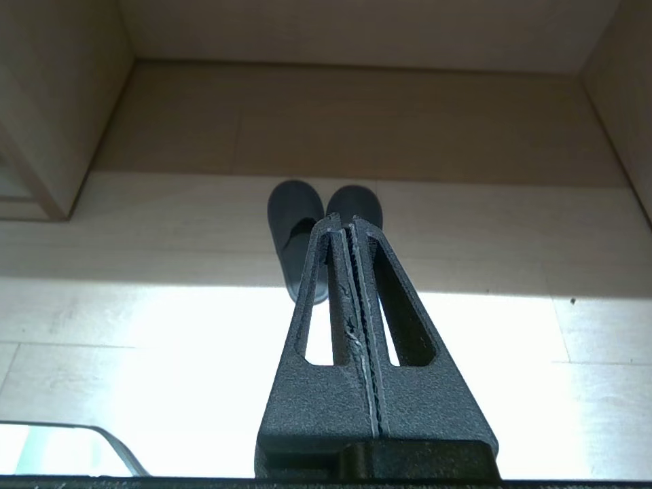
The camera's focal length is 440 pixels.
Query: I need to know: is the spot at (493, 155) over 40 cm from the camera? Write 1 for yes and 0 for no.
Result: 1
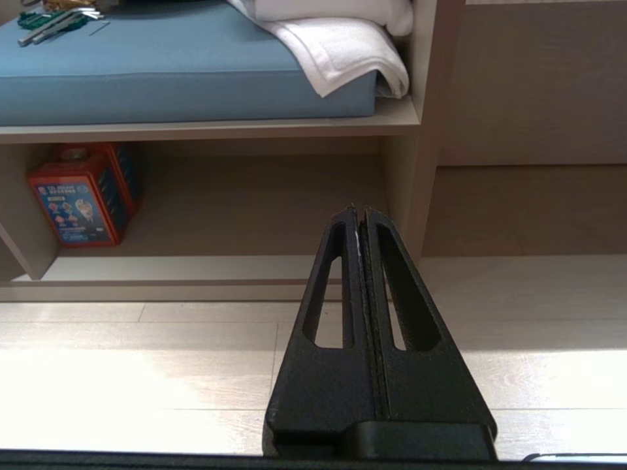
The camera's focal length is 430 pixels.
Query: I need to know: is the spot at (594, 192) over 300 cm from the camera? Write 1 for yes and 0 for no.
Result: 0
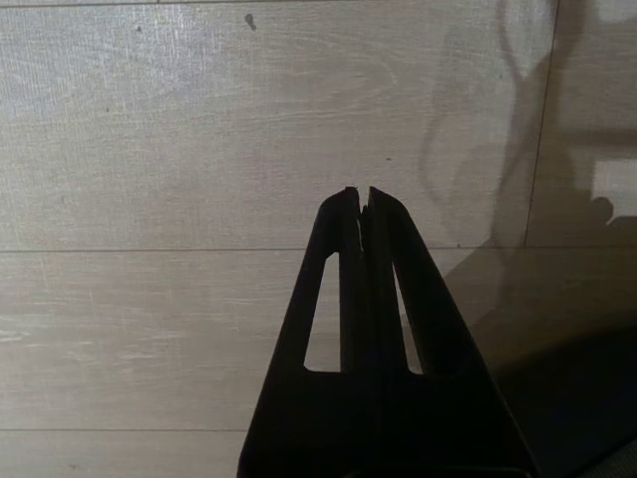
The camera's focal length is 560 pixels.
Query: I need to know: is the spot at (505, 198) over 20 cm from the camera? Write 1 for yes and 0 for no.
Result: 1
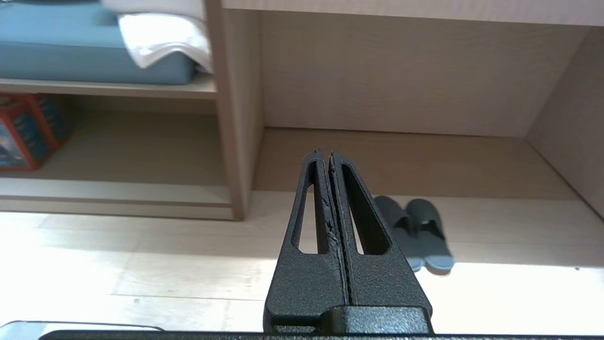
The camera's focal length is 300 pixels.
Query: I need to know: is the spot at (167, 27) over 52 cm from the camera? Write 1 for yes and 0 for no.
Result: 1
